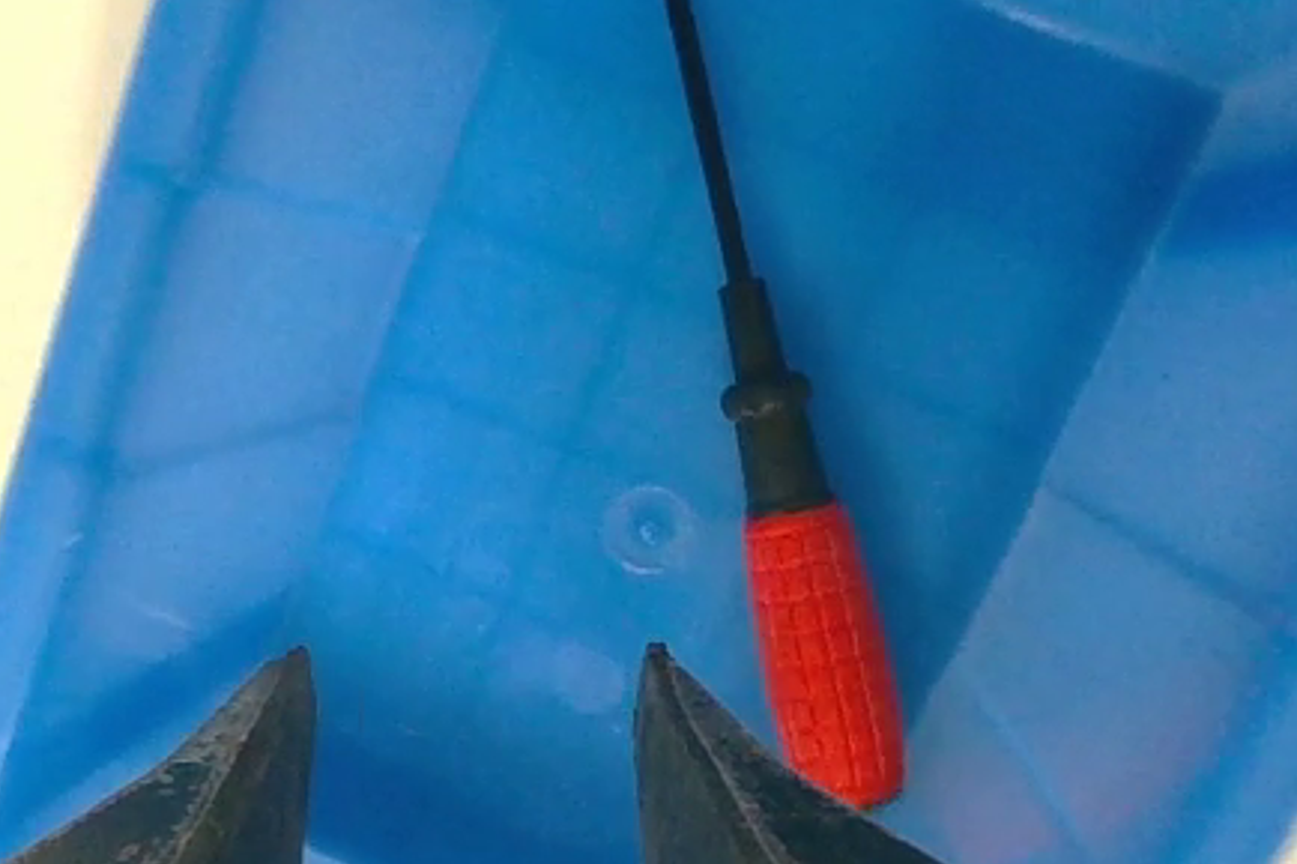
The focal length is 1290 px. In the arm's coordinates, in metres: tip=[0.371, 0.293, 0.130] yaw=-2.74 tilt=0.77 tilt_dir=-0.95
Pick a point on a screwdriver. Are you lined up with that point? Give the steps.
Screwdriver: pixel (757, 393)
Where the gripper would land if it went straight down: (595, 547)
Error right in the image ≈ 0.031 m
Error up in the image ≈ 0.030 m
Image right, in the arm's axes = (cos(yaw), sin(yaw)) = (cos(-2.74), sin(-2.74)) = (-0.920, -0.391)
Image up, in the arm's axes = (-sin(yaw), cos(yaw)) = (0.391, -0.920)
Move = error right × image right + error up × image up = 0.031 × (-0.920, -0.391) + 0.030 × (0.391, -0.920) = (-0.017, -0.040) m
New position = tip + move = (0.371, 0.293) + (-0.017, -0.040) = (0.354, 0.253) m
Distance to move = √((-0.017)² + (-0.040)²) = 0.043 m
Lined up (within 0.02 m)? 0.043 ≥ 0.02, so no
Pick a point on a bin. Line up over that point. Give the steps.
Bin: pixel (228, 363)
Where the gripper would land if it went straight down: (595, 547)
Error right in the image ≈ -0.043 m
Error up in the image ≈ 0.037 m
Image right, in the arm's axes = (cos(yaw), sin(yaw)) = (cos(-2.74), sin(-2.74)) = (-0.920, -0.391)
Image up, in the arm's axes = (-sin(yaw), cos(yaw)) = (0.391, -0.920)
Move = error right × image right + error up × image up = -0.043 × (-0.920, -0.391) + 0.037 × (0.391, -0.920) = (0.054, -0.017) m
New position = tip + move = (0.371, 0.293) + (0.054, -0.017) = (0.425, 0.276) m
Distance to move = √(0.054² + (-0.017)²) = 0.057 m
Lined up before the move (within 0.02 m)? 0.057 ≥ 0.02, so no
